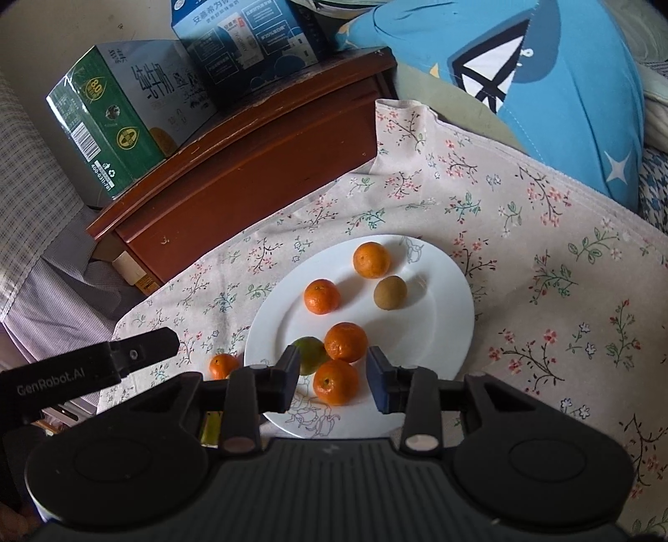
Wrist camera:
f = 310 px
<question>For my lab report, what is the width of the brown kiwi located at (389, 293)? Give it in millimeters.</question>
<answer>Approximately 29 mm</answer>
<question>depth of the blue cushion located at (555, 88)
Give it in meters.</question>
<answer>Approximately 0.123 m</answer>
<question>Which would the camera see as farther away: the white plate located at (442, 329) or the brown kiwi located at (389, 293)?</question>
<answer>The brown kiwi</answer>
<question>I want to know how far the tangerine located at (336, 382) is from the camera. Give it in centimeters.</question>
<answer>Approximately 20.6 cm</answer>
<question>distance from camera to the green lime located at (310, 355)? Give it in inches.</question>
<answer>Approximately 9.4 in</answer>
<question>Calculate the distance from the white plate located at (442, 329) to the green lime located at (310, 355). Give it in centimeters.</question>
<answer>Approximately 10.3 cm</answer>
